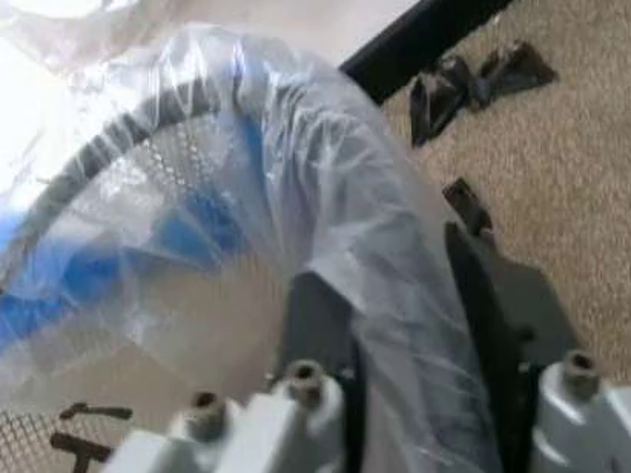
Q1. For the log: distance between the point at 22,22 and the point at 37,208 (millimetres)?
A1. 225 millimetres

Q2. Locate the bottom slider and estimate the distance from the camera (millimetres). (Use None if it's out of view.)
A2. None

Q3. Let me check the distance from the point at 306,341 to the trash bin at 66,189. In millimetres, please. (Use None if it's out of view.)
A3. 126 millimetres

